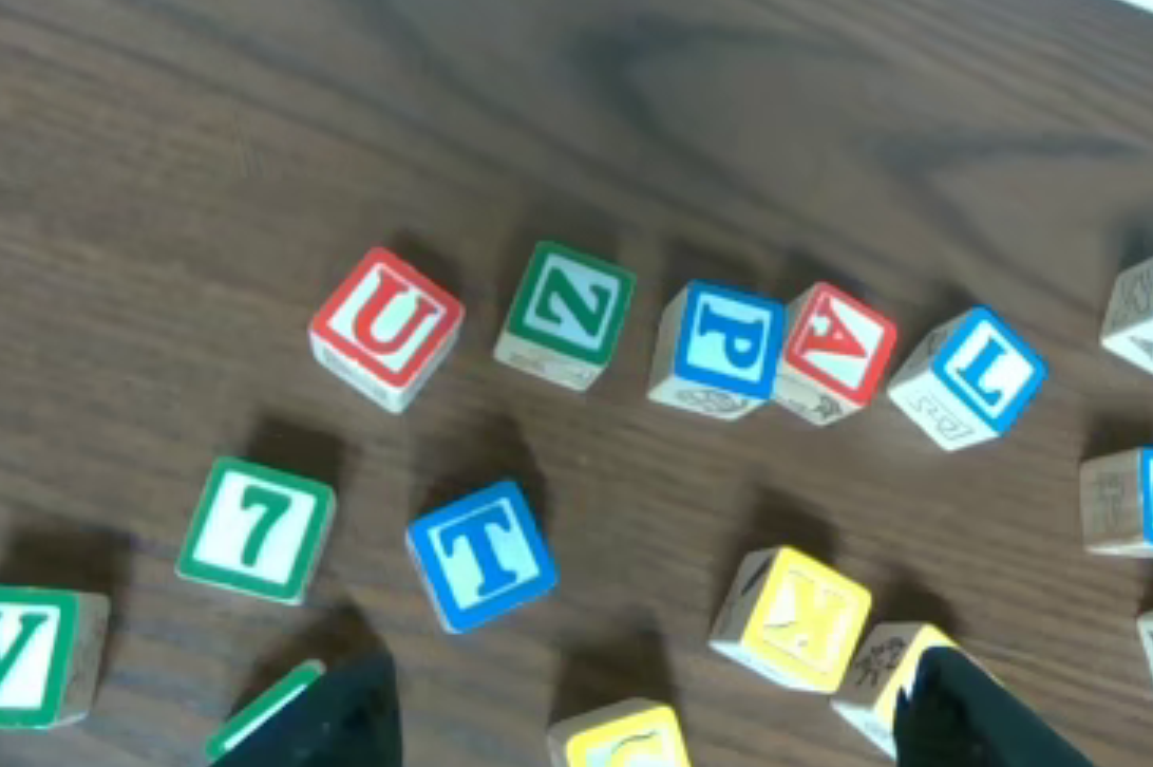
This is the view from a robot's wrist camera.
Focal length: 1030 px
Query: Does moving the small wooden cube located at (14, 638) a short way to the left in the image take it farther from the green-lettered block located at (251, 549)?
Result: yes
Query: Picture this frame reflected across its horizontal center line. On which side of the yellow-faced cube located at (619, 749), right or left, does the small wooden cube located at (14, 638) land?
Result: left
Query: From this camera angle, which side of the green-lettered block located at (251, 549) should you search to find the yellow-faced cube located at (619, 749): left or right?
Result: right
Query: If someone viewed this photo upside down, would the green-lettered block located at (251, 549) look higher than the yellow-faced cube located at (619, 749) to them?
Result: no
